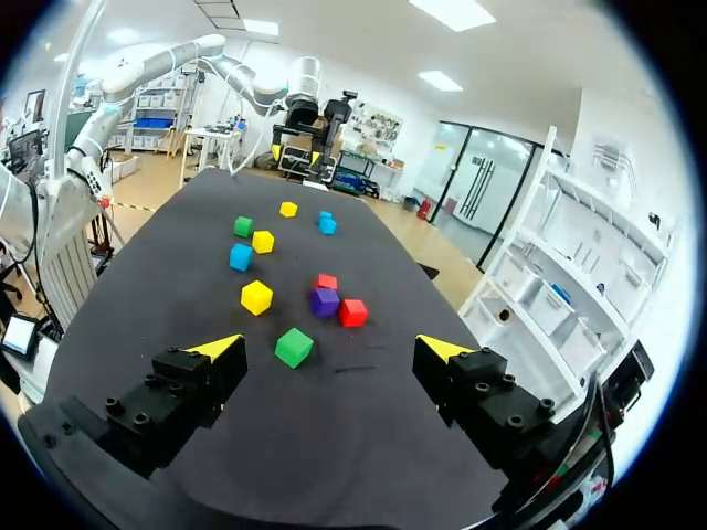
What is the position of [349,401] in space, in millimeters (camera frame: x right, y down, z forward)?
(13, 165, 230)

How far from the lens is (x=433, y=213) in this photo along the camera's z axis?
178.99 inches

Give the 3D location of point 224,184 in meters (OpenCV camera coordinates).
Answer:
(-0.363, -0.232, 0.663)

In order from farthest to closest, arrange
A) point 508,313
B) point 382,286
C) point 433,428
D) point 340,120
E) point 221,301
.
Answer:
point 340,120 > point 508,313 > point 382,286 > point 221,301 > point 433,428

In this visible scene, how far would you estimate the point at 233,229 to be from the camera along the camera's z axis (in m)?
0.461

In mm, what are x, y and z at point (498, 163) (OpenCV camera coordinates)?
(2662, -1544, 2970)

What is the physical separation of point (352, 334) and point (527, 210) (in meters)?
1.567

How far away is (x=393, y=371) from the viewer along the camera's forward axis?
28.8 centimetres

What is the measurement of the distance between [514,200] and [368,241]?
10.903ft

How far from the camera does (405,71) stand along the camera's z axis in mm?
3120

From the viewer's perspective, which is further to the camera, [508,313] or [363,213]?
[508,313]

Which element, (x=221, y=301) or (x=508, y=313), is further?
(x=508, y=313)

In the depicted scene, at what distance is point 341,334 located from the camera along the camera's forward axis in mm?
322

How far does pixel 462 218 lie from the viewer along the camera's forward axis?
3.790 metres

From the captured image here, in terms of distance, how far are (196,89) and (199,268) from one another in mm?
4919

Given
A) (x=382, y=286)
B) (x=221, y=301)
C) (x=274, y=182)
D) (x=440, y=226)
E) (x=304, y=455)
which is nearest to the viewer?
(x=304, y=455)

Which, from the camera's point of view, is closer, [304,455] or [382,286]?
[304,455]

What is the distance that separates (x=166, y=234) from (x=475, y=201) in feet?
13.993

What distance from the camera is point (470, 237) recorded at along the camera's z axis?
357.9 centimetres

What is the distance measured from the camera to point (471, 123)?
3.539m

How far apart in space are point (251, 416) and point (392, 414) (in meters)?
0.160

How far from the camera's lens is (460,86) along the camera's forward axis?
268.4 centimetres

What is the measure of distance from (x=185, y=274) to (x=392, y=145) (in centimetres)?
517.2
